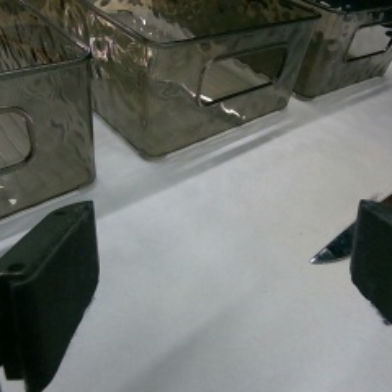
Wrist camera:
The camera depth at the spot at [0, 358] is sixty-four millimetres.
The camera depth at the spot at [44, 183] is one hundred eighty-four millimetres.
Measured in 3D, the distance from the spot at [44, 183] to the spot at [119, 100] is seventy-five millimetres.
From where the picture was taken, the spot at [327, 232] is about two hundred six millimetres away.
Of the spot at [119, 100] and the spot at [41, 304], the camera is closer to the spot at [41, 304].
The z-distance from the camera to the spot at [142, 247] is one hundred eighty-two millimetres.
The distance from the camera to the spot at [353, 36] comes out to three hundred two millimetres.
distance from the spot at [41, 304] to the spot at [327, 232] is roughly one hundred seventy-five millimetres
